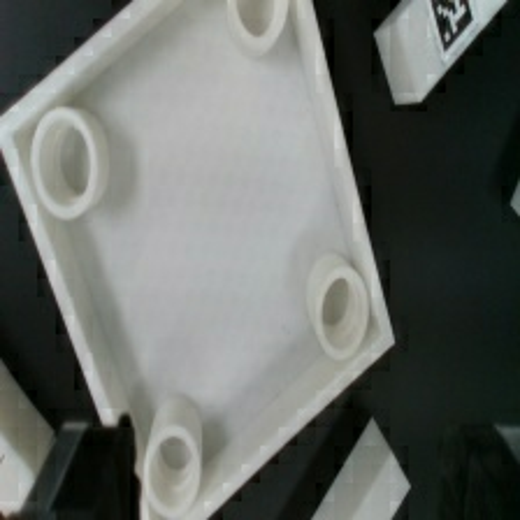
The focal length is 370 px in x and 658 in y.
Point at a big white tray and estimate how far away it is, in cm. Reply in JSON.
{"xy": [210, 233], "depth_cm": 23.0}
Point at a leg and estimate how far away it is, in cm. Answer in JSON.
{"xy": [442, 42], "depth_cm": 21.4}
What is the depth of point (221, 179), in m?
0.228
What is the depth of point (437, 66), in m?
0.215
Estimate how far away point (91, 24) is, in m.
0.211
